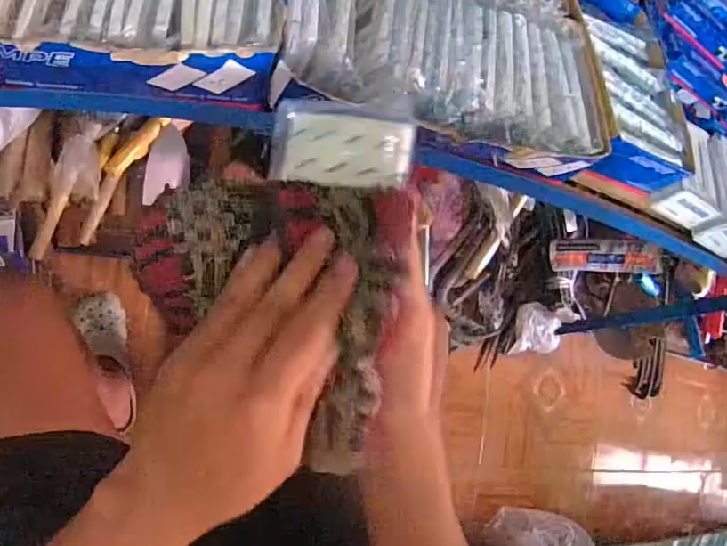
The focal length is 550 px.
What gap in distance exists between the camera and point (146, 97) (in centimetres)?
38.5

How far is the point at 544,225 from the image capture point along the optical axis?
3.742 ft

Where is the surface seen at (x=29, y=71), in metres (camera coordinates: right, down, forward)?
(-0.232, -0.162, 0.333)

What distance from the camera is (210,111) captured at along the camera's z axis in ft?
1.338

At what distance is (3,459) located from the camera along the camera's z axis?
42.0 cm

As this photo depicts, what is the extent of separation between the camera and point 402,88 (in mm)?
382

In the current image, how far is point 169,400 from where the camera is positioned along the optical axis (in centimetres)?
23.6

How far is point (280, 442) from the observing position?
0.242 meters

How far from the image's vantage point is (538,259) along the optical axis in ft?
3.813

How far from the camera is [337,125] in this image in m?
0.302

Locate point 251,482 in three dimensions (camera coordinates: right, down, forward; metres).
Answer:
(-0.051, 0.098, 0.241)
